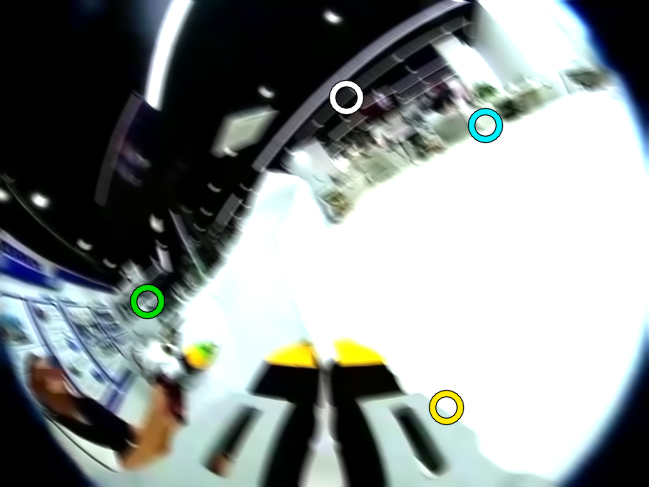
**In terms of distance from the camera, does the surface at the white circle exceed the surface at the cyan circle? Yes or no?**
yes

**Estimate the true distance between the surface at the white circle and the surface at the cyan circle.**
about 4113 mm

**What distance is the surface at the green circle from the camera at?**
about 3346 mm

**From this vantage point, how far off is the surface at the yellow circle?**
about 93 mm

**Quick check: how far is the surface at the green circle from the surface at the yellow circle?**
about 5250 mm

